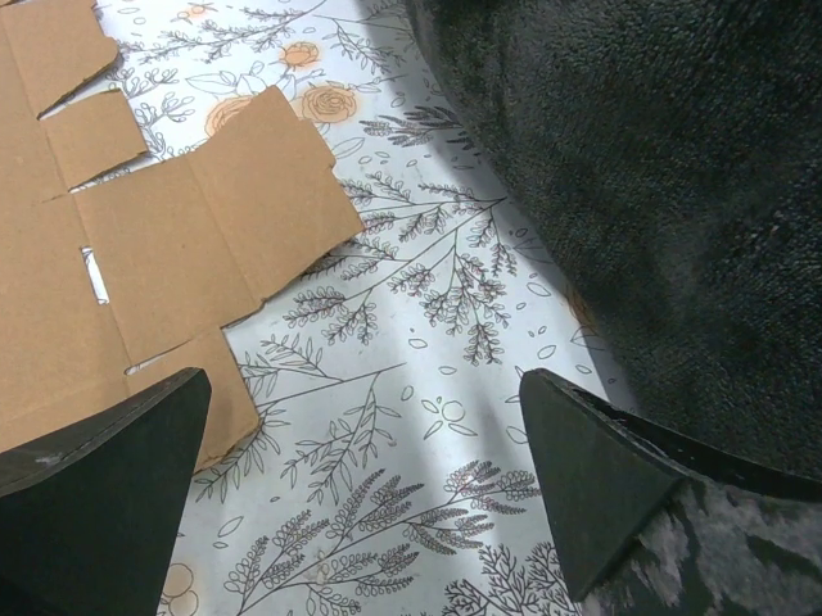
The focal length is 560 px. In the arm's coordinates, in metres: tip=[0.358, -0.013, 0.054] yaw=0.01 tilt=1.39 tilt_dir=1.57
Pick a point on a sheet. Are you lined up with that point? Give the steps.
Sheet: at (366, 513)
Going straight down, the gripper lands at: (358, 439)
Gap right in the image ≈ 0.004 m
Gap up in the image ≈ -0.025 m
Image right, in the arm's axes = (cos(yaw), sin(yaw)) = (cos(0.01), sin(0.01)) = (1.000, 0.010)
Image up, in the arm's axes = (-sin(yaw), cos(yaw)) = (-0.010, 1.000)
Move = gap right × image right + gap up × image up = 0.004 × (1.000, 0.010) + (-0.025) × (-0.010, 1.000) = (0.004, -0.025) m
Target = tip + move = (0.358, -0.013) + (0.004, -0.025) = (0.362, -0.038) m
Length of the move = √(0.004² + (-0.025)²) = 0.025 m
Lined up (within 0.02 m)? 0.025 ≥ 0.02, so no
